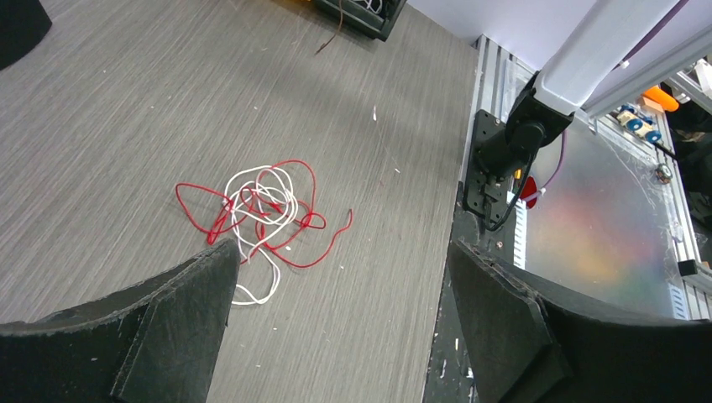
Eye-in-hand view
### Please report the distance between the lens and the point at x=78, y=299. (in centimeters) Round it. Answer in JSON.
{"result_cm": 29}

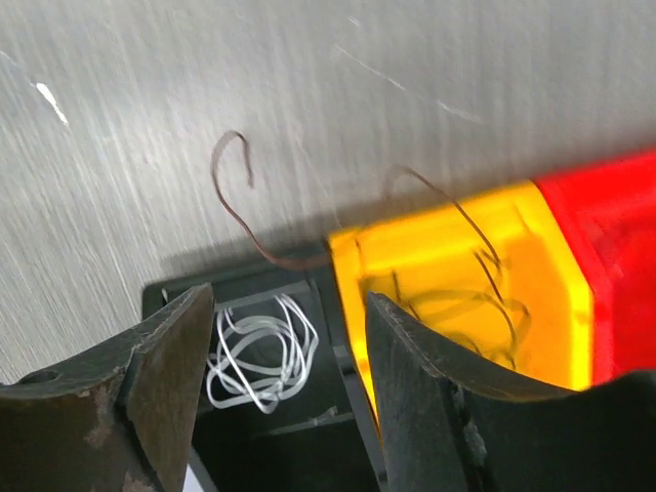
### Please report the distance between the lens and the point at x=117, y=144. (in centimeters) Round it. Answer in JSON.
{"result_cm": 26}

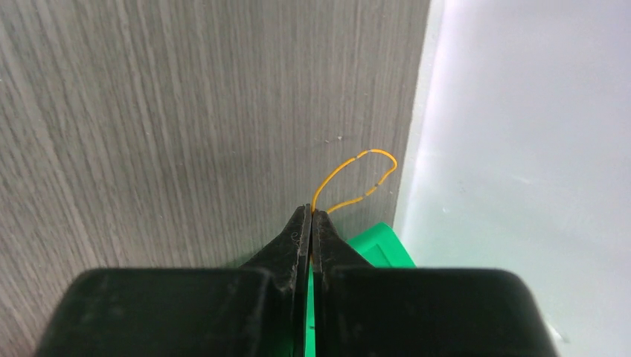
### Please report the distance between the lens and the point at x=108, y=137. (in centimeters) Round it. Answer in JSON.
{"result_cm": 12}

